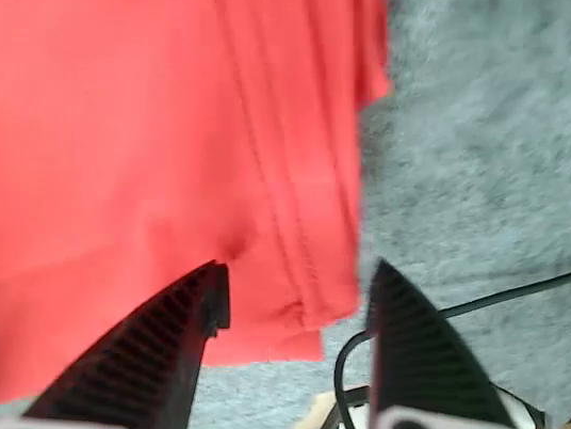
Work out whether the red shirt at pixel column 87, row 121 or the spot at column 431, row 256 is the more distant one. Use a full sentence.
Seen from the camera, of the red shirt at pixel column 87, row 121 and the spot at column 431, row 256 the further one is the spot at column 431, row 256.

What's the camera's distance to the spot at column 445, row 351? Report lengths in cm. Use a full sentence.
Along the camera's viewing axis, the spot at column 445, row 351 is 9.3cm out.

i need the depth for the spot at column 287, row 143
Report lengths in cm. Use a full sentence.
In camera coordinates, the spot at column 287, row 143 has a depth of 13.9cm.

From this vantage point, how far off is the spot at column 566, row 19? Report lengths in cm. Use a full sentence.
The distance between the lens and the spot at column 566, row 19 is 12.9cm.

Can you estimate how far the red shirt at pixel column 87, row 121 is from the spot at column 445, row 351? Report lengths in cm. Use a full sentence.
From the spot at column 445, row 351 to the red shirt at pixel column 87, row 121 it is 10.5cm.

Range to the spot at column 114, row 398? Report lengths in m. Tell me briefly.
The depth of the spot at column 114, row 398 is 0.084m.

